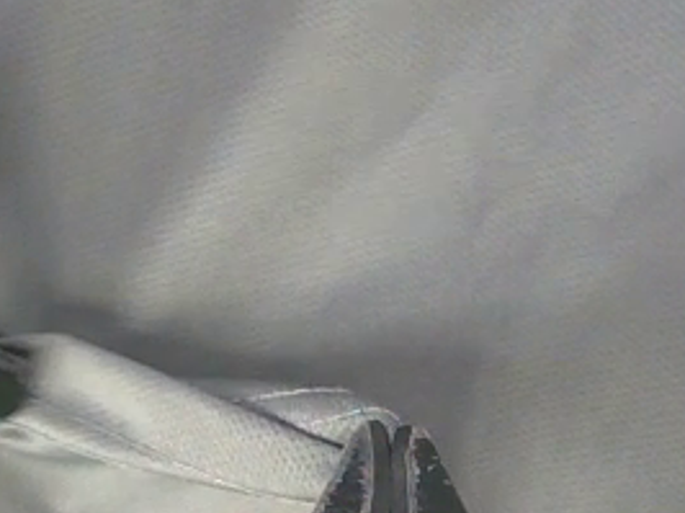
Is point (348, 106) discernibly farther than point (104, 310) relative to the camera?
No

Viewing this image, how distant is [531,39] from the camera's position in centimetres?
15.8

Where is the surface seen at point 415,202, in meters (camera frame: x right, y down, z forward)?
(0.013, -0.009, 0.170)

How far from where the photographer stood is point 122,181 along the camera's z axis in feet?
0.608

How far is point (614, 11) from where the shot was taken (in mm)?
153

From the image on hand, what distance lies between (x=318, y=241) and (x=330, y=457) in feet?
0.122

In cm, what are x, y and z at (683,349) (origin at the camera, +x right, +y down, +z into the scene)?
(5.6, 1.5, 16.2)

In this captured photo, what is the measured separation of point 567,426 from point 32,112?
111mm

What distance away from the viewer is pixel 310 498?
174mm

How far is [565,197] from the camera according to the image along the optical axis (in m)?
0.162

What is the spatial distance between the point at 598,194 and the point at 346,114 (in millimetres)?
44

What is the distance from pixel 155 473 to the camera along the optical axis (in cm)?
18.9

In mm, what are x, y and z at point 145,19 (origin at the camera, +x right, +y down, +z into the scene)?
(-33, -40, 176)

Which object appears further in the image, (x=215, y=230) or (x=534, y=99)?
(x=215, y=230)

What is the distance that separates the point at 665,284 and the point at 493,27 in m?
0.050

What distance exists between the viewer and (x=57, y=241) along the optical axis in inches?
7.56

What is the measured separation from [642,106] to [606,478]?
2.50 inches

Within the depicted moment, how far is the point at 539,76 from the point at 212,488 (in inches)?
3.70

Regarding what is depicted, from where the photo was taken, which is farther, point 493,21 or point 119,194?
point 119,194

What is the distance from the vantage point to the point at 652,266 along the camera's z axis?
160mm

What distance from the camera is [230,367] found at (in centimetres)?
18.8
